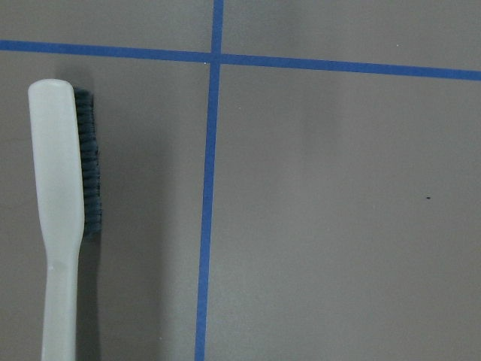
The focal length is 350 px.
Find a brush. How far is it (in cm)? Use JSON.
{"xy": [64, 142], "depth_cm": 30.0}
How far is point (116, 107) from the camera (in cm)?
34.9
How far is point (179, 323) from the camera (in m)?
0.357
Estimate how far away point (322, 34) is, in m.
0.356
